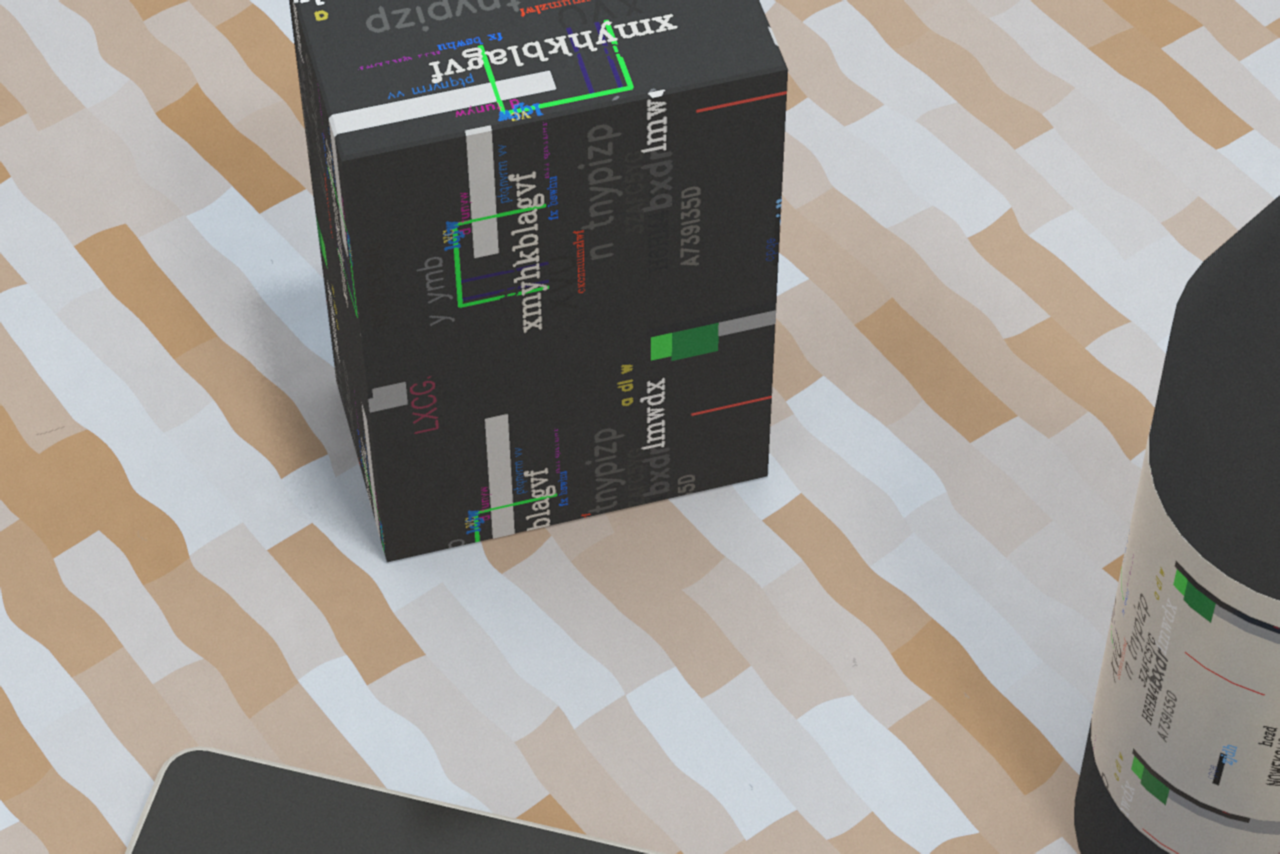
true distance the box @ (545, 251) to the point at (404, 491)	0.090 m
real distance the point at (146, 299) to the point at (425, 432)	0.130 m
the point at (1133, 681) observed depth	0.722 m
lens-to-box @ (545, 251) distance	0.766 m
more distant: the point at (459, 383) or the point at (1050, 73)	the point at (1050, 73)
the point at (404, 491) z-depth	0.825 m
